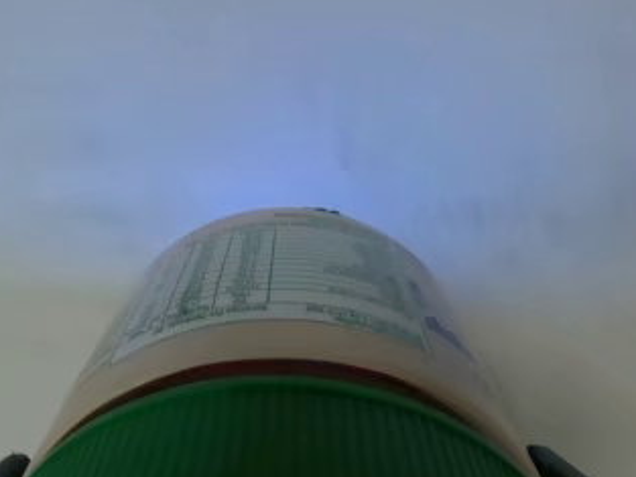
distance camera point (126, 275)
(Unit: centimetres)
19.8
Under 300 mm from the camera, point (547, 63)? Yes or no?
yes
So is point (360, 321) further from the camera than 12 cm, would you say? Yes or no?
no
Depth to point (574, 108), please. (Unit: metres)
0.160
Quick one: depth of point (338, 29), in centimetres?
15.3
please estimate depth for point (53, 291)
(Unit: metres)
0.204
